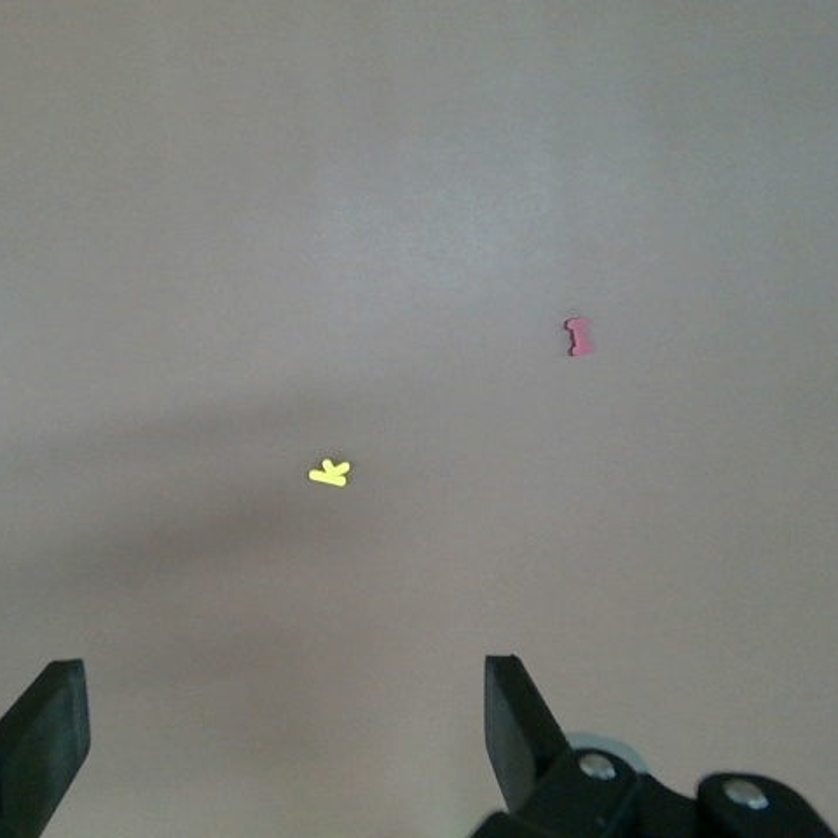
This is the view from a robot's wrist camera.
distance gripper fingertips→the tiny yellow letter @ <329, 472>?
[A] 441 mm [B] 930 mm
[A] 441 mm
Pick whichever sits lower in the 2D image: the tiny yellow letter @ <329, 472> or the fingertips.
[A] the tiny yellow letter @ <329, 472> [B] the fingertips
[B] the fingertips
